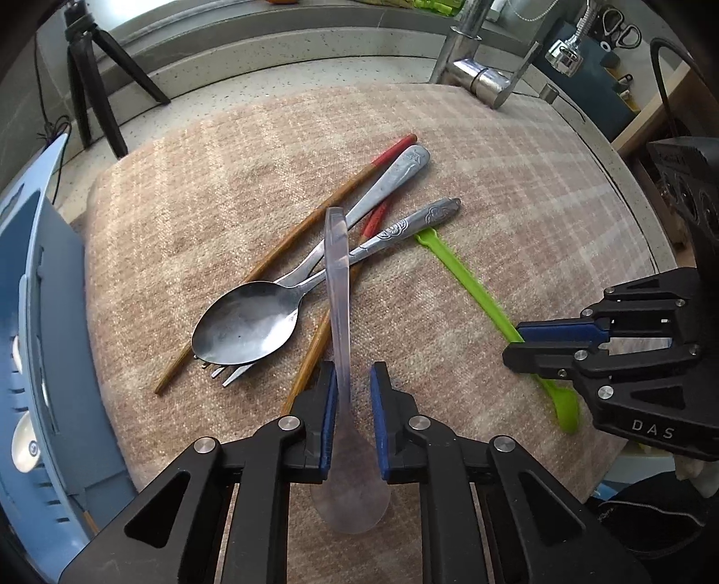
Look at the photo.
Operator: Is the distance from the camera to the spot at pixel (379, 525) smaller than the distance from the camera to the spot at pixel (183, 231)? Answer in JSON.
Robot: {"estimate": true}
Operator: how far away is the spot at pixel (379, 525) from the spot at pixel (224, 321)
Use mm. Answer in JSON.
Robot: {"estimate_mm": 123}
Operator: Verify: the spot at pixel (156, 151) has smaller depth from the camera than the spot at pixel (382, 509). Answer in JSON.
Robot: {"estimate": false}
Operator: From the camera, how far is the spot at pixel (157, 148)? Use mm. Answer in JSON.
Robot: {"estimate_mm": 140}
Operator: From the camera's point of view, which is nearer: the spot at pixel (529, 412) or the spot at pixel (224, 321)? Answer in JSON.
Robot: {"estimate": "spot at pixel (224, 321)"}
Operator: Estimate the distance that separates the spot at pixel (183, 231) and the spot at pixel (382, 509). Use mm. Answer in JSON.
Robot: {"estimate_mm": 178}
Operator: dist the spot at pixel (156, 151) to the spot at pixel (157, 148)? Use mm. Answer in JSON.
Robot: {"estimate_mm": 4}
